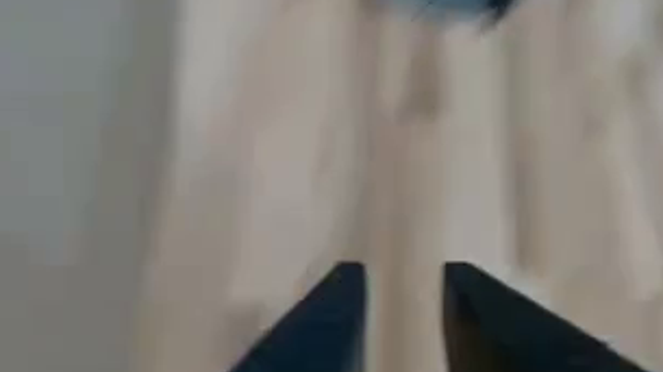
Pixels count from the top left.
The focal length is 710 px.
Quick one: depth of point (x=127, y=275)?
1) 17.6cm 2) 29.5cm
2)
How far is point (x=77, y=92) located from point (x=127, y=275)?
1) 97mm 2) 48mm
1)
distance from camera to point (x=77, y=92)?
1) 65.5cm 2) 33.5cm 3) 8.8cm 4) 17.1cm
2)
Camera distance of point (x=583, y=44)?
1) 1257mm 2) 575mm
2)
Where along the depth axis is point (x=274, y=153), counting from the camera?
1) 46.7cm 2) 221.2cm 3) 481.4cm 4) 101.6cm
1)
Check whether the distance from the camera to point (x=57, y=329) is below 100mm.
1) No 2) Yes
1)
